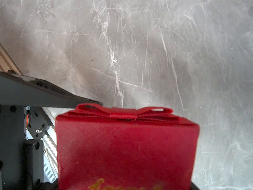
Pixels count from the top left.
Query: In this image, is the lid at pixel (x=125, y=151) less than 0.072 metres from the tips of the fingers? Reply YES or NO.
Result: YES
